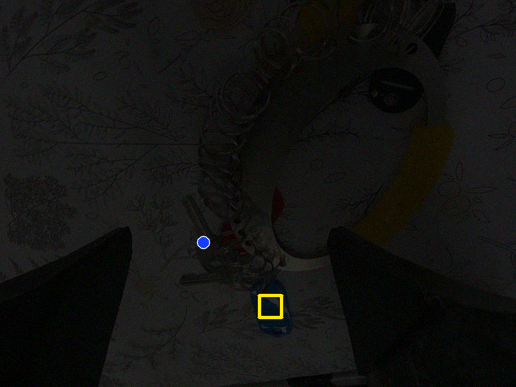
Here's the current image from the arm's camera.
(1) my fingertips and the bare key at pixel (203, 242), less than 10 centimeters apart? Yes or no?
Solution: Yes
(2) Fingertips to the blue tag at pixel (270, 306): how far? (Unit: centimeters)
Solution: 9.0
